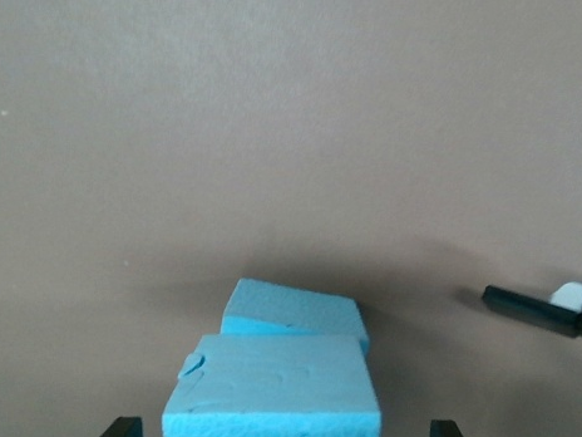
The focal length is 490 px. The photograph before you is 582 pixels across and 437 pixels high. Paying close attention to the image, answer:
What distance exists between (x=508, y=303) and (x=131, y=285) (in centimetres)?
17.8

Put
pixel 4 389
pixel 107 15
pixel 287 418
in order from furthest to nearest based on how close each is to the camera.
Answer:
pixel 4 389, pixel 107 15, pixel 287 418

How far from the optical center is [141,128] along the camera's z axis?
236 mm

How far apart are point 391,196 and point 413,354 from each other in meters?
0.085

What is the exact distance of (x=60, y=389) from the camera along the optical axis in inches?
9.93

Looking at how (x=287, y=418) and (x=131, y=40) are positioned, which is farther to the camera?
(x=131, y=40)

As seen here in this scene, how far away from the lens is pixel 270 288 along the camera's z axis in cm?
23.7

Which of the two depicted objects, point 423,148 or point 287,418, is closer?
point 287,418

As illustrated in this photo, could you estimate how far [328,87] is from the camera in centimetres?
23.4

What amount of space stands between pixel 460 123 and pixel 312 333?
0.417ft

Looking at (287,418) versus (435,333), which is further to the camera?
(435,333)

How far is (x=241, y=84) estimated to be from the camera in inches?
9.19

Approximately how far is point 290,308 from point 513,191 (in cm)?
12.8

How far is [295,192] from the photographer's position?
0.240m

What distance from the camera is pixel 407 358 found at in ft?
0.823

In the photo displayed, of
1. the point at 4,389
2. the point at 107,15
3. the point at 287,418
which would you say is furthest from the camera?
the point at 4,389

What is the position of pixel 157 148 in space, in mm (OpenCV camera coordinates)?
(-63, -33, 237)

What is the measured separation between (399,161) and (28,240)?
185 millimetres

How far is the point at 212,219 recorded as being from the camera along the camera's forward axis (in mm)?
242

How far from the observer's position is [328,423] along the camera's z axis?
0.128 meters

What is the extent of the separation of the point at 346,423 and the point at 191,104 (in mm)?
164

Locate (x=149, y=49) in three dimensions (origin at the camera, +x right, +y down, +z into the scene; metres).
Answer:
(-0.065, -0.077, 0.232)

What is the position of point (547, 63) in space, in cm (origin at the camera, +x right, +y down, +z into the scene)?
(12.5, -7.5, 23.2)
